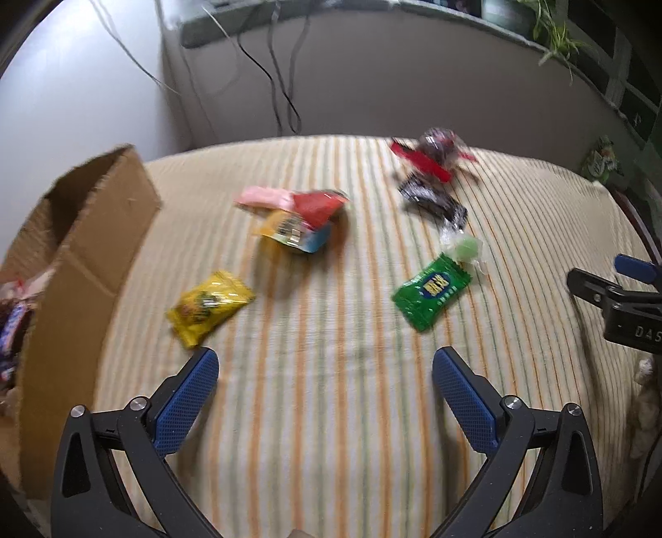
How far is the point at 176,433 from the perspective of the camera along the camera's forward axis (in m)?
0.064

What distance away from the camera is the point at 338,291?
13.5 cm

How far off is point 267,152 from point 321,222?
0.120 meters

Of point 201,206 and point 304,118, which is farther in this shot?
point 304,118

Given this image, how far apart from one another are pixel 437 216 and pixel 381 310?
0.085 metres

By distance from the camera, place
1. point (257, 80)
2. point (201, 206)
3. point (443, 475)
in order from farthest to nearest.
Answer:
point (257, 80) → point (201, 206) → point (443, 475)

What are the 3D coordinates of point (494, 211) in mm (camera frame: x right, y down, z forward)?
(134, -51, 167)

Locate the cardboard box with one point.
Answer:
(89, 265)

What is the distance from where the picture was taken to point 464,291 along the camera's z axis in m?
0.132

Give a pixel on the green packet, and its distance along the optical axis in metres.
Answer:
[430,292], 0.125 metres

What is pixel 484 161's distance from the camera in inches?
8.08

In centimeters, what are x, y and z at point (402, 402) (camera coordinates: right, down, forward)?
(3.5, 5.8, 10.2)

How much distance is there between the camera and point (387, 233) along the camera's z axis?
155 mm

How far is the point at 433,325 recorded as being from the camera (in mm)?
122

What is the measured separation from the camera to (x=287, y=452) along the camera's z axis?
0.090 m

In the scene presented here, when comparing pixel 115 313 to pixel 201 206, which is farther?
pixel 201 206

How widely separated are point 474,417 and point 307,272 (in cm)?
10.9

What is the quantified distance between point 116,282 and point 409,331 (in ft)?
0.613

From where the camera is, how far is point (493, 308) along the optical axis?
4.92 inches

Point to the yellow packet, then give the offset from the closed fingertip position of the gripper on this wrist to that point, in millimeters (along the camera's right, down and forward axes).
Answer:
(209, 306), offset (-60, -18, -9)
